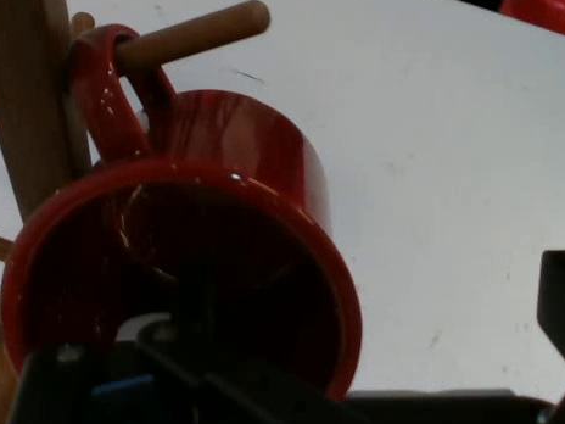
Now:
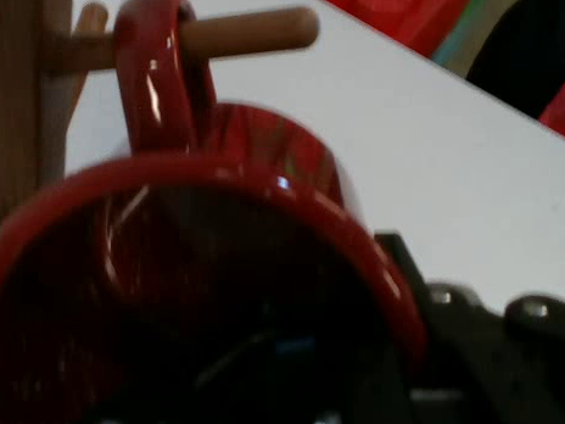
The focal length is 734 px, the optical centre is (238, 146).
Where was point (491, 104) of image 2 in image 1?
[450, 3]
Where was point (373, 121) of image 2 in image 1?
[344, 44]
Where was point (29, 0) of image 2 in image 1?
[41, 44]
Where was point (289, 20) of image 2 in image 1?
[244, 15]
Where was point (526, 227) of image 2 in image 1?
[501, 111]
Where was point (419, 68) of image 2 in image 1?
out of view
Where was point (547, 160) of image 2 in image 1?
[510, 44]
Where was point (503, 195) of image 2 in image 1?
[475, 86]
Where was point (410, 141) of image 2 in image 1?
[382, 56]
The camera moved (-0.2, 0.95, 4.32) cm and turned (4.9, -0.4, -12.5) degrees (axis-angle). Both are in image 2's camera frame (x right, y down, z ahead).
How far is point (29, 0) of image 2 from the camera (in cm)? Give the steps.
In image 1: (41, 44)
Lens distortion: small
With the camera's turn undone = (41, 44) rotated by (-4.9, 0.4, 12.5) degrees = (68, 68)
Parallax in y = 68 − 0 = 68 px
Pixels from centre = 68 − 146 = -78 px
Depth = (focal length × move down − pixels from centre × move ahead) / parallax = (734 × 0.95 − (-78) × 4.32) / 68 = (697.3 − (-336.96)) / 68 = 1034.26 / 68 = 15.2 cm
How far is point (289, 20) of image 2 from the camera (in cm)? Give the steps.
In image 1: (244, 15)
Lens distortion: small
With the camera's turn undone = (244, 15) rotated by (-4.9, 0.4, 12.5) degrees = (270, 83)
Parallax in y = 83 − 20 = 63 px
Pixels from centre = 83 − 146 = -63 px
Depth = (focal length × move down − pixels from centre × move ahead) / parallax = (734 × 0.95 − (-63) × 4.32) / 63 = (697.3 − (-272.16)) / 63 = 969.46 / 63 = 15.4 cm
